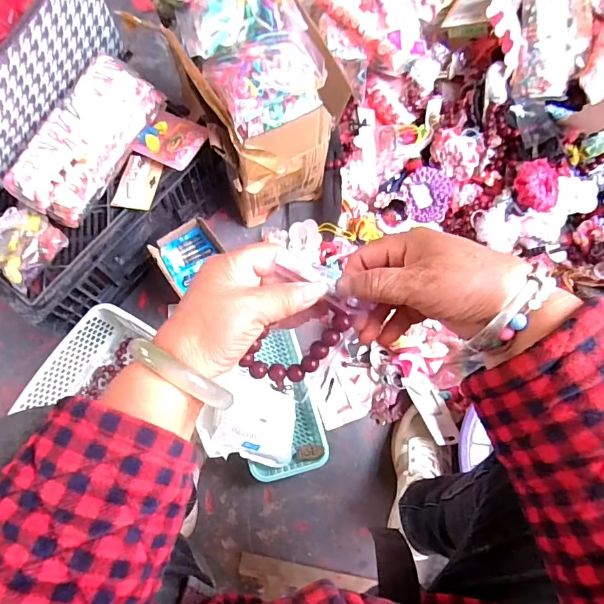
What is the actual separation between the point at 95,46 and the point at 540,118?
75.8 centimetres

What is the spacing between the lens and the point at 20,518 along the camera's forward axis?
0.202 m

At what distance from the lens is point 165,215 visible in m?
0.708

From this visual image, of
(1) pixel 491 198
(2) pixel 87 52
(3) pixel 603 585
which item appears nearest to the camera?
(3) pixel 603 585

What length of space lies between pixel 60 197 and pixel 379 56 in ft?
2.090

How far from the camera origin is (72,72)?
60.2cm

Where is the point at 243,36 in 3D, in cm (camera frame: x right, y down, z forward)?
(-7.4, -32.9, 56.1)

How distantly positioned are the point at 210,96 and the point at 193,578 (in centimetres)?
54.5

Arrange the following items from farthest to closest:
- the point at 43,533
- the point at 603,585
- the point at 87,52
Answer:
the point at 87,52, the point at 603,585, the point at 43,533

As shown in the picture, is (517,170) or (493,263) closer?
(493,263)

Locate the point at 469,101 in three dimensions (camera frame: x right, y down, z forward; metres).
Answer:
(0.314, -0.374, 0.864)

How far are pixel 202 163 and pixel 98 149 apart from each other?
17.5cm

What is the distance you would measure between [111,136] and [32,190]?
0.412ft

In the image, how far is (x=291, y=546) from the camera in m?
0.671

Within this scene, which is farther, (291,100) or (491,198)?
(491,198)

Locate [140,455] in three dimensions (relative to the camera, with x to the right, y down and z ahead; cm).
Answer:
(-8.8, 8.4, 22.2)

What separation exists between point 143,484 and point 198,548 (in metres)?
0.540

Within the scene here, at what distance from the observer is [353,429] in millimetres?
724

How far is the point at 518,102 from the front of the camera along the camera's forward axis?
0.842 meters

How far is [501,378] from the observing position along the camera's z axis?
0.255 meters

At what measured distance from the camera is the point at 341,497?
69.7 centimetres

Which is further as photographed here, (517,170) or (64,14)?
(517,170)

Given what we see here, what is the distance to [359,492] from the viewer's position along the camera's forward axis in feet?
2.311
